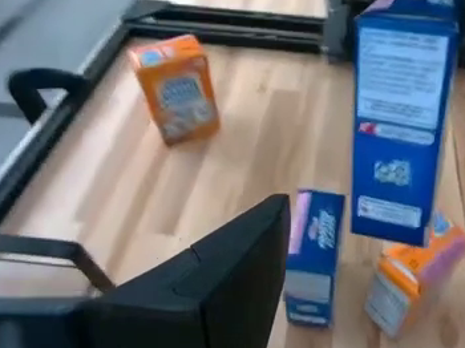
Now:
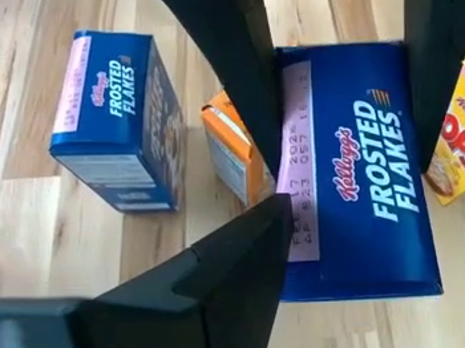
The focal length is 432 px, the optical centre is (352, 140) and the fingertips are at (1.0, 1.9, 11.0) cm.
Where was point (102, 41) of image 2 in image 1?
[317, 197]
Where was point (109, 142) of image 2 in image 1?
[316, 265]
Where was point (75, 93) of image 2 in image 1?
[298, 228]
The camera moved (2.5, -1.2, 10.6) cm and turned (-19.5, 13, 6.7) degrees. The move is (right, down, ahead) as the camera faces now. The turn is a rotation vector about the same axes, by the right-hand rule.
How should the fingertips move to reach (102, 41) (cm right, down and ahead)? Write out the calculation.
Same point in image 1: (317, 197)
Lens distortion: small
With the camera's turn undone = (317, 197) rotated by (19.5, -13, -6.7) degrees = (211, 57)
Disparity in x = 211 - 102 = 109 px
Pixels from centre = 211 - 352 = -141 px
Depth = (focal length * move right - pixels from centre * move ahead) / disparity = (432 * 2.5 - (-141) * 10.6) / 109 = (1080 - (-1494.6)) / 109 = 2574.6 / 109 = 23.6 cm
Right of the camera: about -13.8 cm
Down from the camera: about -5.5 cm
Offset = (right, down, depth) - fingertips = (-13.8, -5.5, 23.6) - (1.0, 1.9, 11.0) = (-14.8, -7.4, 12.6) cm
Between the fingers? no
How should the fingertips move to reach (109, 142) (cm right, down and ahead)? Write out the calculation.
Same point in image 1: (316, 265)
Lens distortion: small
With the camera's turn undone = (316, 265) rotated by (19.5, -13, -6.7) degrees = (223, 125)
Disparity in x = 223 - 109 = 114 px
Pixels from centre = 223 - 352 = -129 px
Depth = (focal length * move right - pixels from centre * move ahead) / disparity = (432 * 2.5 - (-129) * 10.6) / 114 = (1080 - (-1367.4)) / 114 = 2447.4 / 114 = 21.5 cm
Right of the camera = (x - centre x) * depth / focal length = (109 - 352) * 21.5 / 432 = -12.1 cm
Down from the camera = (y - centre y) * depth / focal length = (142 - 140) * 21.5 / 432 = 0.1 cm
Offset = (right, down, depth) - fingertips = (-12.1, 0.1, 21.5) - (1.0, 1.9, 11.0) = (-13.1, -1.8, 10.5) cm
Between the fingers? no
